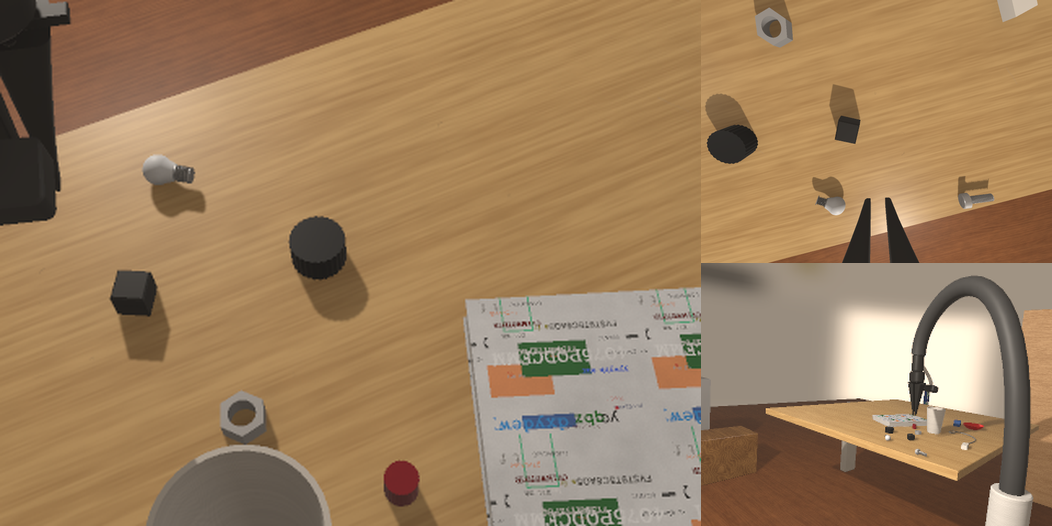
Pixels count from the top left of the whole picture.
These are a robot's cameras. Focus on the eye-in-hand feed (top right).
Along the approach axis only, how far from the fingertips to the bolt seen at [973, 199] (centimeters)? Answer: 9.7 cm in the pointing direction.
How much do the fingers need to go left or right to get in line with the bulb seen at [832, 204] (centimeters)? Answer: My estimate is 5.3 cm to the left.
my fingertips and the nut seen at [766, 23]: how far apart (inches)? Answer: The gap is 7.1 in.
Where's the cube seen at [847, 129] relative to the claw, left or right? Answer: Left, no doubt.
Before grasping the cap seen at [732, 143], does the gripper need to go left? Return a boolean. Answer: True
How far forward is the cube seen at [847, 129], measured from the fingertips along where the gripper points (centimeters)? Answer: Still 8.1 cm.
